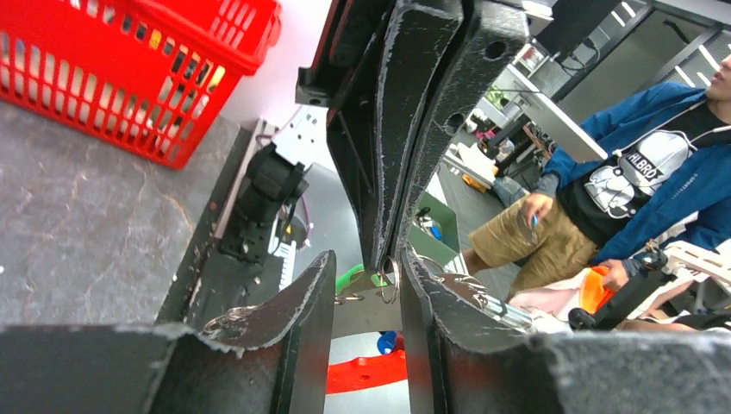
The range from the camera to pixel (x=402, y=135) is 15.0 centimeters.
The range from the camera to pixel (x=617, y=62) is 458.9 centimeters.
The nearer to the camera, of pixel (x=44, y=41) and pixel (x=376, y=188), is pixel (x=376, y=188).
